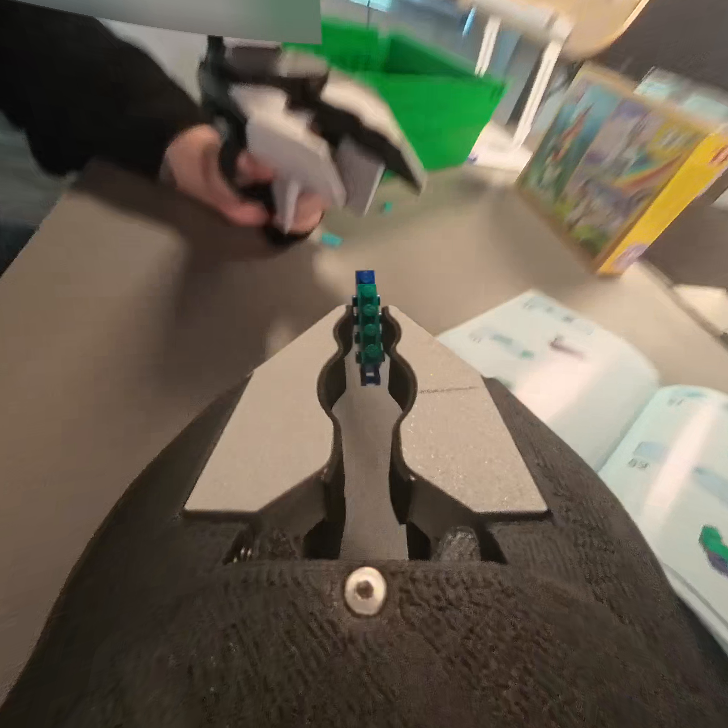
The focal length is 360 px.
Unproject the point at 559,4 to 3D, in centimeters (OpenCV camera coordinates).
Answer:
(24.7, -45.6, 42.1)

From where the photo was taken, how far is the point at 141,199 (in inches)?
11.03

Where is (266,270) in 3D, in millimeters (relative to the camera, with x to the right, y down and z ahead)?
(-72, -70, 262)

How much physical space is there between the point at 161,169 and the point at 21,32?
112 mm

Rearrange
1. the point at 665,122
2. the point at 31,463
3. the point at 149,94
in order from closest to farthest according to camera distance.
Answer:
the point at 31,463 → the point at 149,94 → the point at 665,122

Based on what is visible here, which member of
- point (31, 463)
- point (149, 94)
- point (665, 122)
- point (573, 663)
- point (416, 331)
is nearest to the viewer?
point (573, 663)

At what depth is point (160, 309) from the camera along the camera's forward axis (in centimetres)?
21.8

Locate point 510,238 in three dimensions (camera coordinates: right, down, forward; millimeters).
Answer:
(162, -141, 388)

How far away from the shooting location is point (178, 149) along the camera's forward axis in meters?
0.273

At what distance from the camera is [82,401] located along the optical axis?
6.84 inches

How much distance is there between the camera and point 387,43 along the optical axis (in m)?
0.497

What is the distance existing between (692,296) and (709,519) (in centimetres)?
33.5

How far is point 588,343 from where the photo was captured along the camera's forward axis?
279 mm

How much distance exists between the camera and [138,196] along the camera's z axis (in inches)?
11.09

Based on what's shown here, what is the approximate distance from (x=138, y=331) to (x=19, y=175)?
189.6 cm

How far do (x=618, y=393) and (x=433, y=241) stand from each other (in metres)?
0.202

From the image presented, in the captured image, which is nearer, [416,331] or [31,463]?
[416,331]

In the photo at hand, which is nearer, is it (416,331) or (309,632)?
(309,632)

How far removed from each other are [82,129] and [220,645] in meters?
0.371

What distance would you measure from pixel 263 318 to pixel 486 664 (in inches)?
8.41

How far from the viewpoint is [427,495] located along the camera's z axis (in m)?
0.070

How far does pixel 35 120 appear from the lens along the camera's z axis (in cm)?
26.8
